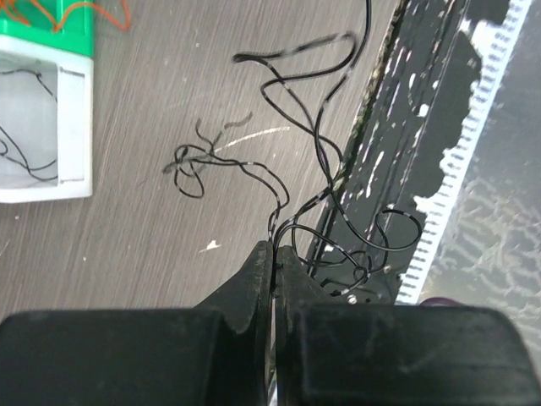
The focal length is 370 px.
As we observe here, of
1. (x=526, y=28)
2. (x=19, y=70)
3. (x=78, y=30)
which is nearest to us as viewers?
(x=78, y=30)

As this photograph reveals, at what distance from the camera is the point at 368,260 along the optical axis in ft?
1.327

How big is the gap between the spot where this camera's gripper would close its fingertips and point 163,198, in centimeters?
24.6

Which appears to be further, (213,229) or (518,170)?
(518,170)

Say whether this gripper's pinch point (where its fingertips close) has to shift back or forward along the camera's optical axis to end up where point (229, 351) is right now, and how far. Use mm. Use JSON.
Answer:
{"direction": "back", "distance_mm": 102}

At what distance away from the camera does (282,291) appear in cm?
9.3

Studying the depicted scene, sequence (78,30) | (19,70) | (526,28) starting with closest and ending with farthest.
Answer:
(78,30) < (19,70) < (526,28)

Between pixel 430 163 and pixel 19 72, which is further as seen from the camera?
pixel 430 163

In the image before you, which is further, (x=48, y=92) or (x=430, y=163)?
(x=430, y=163)

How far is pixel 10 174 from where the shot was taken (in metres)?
0.337

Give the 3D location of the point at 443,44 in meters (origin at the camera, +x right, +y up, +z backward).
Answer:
(0.181, 0.166, -0.376)

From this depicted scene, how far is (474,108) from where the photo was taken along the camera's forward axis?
39.0cm

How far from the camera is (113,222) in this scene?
1.205 feet

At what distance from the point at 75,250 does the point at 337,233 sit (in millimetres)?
270

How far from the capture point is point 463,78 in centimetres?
38.3

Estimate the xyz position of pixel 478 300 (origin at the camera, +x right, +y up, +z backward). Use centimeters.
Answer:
(25.0, -11.7, -42.8)

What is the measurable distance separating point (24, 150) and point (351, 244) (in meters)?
0.337

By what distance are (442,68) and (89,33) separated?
13.43 inches

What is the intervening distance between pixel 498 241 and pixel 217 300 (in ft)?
1.422

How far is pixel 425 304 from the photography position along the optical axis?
42.1 cm

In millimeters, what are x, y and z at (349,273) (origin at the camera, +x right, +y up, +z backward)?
(88, -79, -405)

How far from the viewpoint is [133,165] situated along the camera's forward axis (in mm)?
361

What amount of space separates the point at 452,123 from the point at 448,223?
11.1 cm

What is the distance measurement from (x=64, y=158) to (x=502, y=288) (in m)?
0.489

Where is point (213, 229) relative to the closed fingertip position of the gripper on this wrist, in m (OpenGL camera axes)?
(-0.060, -0.009, -0.232)

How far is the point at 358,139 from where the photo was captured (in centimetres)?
38.4

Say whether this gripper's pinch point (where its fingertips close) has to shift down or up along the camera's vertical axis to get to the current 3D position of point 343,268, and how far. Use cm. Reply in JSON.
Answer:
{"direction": "down", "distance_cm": 5.4}
